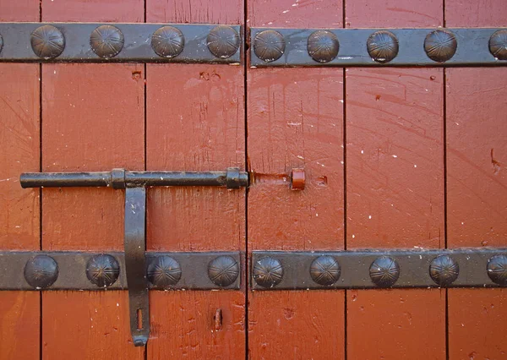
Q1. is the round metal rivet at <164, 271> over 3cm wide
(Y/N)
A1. Y

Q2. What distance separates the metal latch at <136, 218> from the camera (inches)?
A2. Estimated at 42.5in.

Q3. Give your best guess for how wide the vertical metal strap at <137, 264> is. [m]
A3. I'd say 0.028m.

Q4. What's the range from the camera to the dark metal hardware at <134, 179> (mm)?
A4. Depth: 1089mm.

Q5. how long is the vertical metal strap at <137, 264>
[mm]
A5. around 239mm

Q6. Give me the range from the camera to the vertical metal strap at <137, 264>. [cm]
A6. That's 107.5cm.

